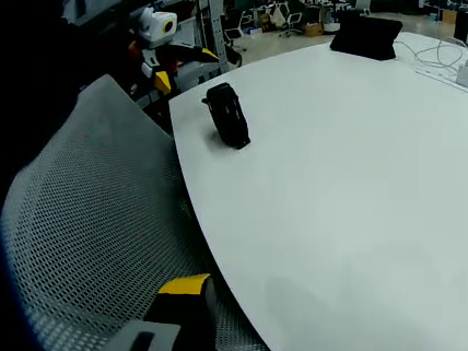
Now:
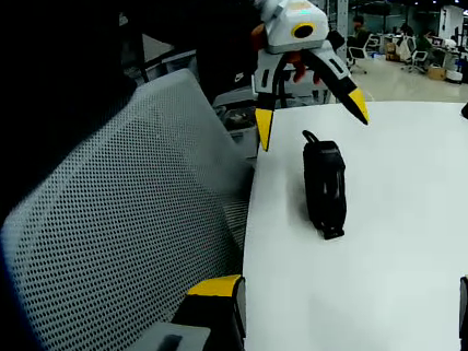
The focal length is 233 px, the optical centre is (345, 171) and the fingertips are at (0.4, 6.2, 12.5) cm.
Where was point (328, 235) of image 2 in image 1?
[239, 146]
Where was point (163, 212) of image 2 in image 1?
[121, 187]
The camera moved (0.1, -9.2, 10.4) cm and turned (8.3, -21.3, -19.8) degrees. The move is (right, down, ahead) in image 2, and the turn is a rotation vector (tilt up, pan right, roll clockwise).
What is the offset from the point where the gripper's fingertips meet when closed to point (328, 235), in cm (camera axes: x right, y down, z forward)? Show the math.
Same point in image 1: (239, 146)
Lens distortion: too large to triangulate
Depth by eye ≈ 25.8 cm
Right of the camera ≈ -2.0 cm
Down from the camera ≈ 7.2 cm
Offset = (right, down, depth) - fingertips = (-2.0, 7.2, 25.8) - (0.4, 6.2, 12.5) = (-2.4, 1.0, 13.3) cm
Between the fingers? no
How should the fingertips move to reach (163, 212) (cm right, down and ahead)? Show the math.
Same point in image 1: (121, 187)
Lens distortion: too large to triangulate
Depth by eye ≈ 17.1 cm
Right of the camera ≈ -17.5 cm
Down from the camera ≈ 3.9 cm
Offset = (right, down, depth) - fingertips = (-17.5, 3.9, 17.1) - (0.4, 6.2, 12.5) = (-17.9, -2.3, 4.6) cm
Between the fingers? no
